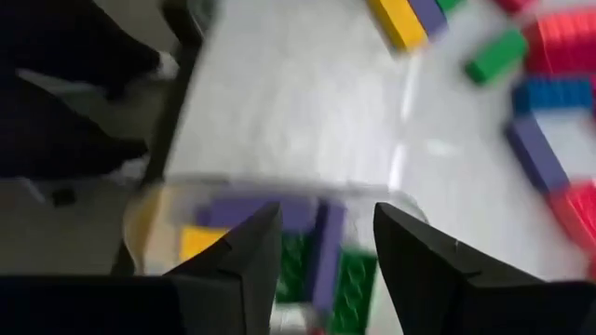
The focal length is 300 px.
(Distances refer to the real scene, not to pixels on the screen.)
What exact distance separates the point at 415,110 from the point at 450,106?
3.7cm

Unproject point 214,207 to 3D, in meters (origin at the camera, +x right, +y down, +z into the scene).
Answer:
(-0.064, 0.031, 0.231)

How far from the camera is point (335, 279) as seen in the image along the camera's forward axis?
0.733ft

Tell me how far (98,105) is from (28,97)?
499 millimetres

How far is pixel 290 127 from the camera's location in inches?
11.13

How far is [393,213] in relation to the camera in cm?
9.5

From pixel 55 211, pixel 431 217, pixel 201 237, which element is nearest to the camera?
pixel 201 237

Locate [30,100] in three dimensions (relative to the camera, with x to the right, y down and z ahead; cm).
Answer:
(-45.6, -11.4, 50.8)

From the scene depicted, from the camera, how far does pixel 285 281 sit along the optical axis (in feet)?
0.757

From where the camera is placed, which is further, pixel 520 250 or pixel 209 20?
pixel 520 250

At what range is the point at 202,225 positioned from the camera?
0.759 ft

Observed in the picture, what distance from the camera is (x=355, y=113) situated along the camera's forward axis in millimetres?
290

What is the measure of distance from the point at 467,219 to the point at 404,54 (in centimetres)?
17.3

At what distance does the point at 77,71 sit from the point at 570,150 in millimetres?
837

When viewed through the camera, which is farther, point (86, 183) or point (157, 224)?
point (86, 183)

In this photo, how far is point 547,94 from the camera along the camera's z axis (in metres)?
0.288

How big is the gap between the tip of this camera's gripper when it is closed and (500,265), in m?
0.057

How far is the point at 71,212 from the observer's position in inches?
37.28

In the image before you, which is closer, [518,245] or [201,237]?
[201,237]

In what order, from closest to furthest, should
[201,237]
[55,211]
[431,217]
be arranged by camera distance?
[201,237] < [431,217] < [55,211]

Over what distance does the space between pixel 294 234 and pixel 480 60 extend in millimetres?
245

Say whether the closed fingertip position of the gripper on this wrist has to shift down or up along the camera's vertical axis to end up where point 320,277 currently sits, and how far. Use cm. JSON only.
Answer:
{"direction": "down", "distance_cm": 6.3}

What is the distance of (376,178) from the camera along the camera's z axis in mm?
286

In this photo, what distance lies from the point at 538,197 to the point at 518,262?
6.9 cm

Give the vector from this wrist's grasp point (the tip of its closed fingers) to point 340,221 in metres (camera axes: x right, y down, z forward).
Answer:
(0.022, 0.023, 0.122)

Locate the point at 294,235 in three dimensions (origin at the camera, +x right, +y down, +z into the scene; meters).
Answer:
(-0.002, 0.054, 0.234)

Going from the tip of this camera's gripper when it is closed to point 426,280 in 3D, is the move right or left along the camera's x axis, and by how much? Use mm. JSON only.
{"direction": "right", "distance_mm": 20}
